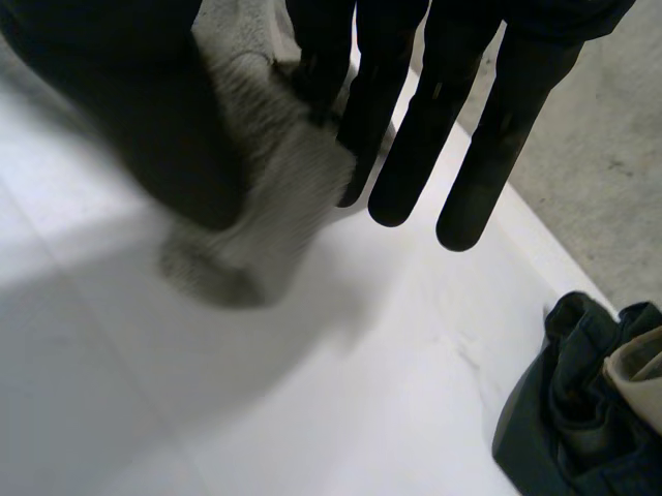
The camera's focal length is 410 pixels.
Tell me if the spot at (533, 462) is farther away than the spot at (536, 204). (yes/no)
no

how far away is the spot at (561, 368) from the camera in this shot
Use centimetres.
The depth of the spot at (561, 368) is 24 centimetres.

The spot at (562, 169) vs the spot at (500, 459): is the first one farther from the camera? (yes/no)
yes

